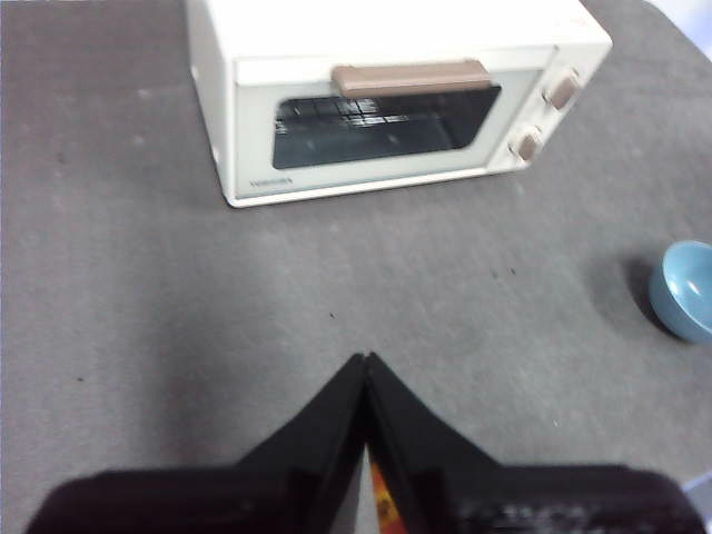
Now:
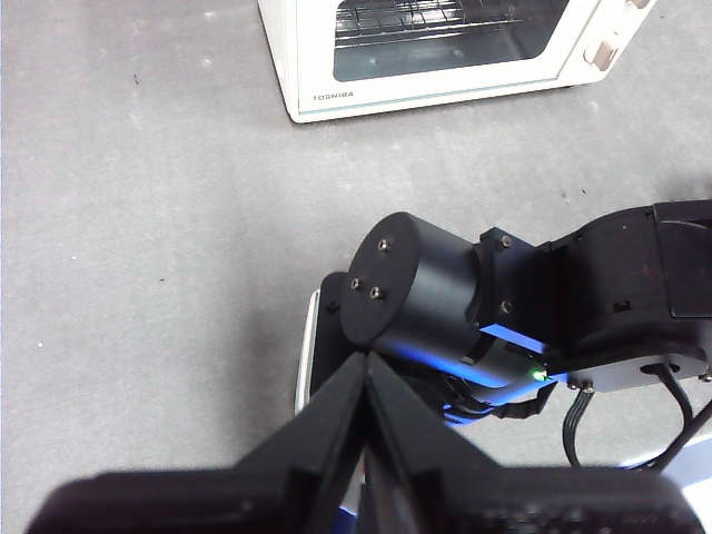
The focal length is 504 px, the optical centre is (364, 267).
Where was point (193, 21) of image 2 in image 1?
[125, 99]
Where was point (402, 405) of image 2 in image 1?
on the gripper
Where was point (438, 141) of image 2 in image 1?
[376, 223]
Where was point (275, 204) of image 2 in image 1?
[209, 290]
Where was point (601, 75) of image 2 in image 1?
[526, 164]
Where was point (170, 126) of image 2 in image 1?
[96, 207]
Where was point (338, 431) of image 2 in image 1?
on the gripper
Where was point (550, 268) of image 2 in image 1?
moved
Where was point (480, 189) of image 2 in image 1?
[417, 271]
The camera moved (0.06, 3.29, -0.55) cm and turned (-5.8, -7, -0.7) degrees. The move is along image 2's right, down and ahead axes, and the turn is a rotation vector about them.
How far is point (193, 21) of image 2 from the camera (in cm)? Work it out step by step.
In image 1: (125, 99)
Lens distortion: small
Corrected for the turn = (125, 99) rotated by (5.8, 7, 0.7) degrees = (191, 47)
Parallax in y = 47 - 21 = 26 px
Pixels from centre = 47 - 267 = -220 px
Depth = (focal length × move down - pixels from centre × move ahead) / parallax = (504 × 3.29 - (-220) × (-0.55)) / 26 = (1658.16 - 121) / 26 = 1537.16 / 26 = 59.1 cm
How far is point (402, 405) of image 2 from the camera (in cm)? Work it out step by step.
In image 1: it moves with the camera, so can't triangulate
Estimated depth ≈ 9.9 cm
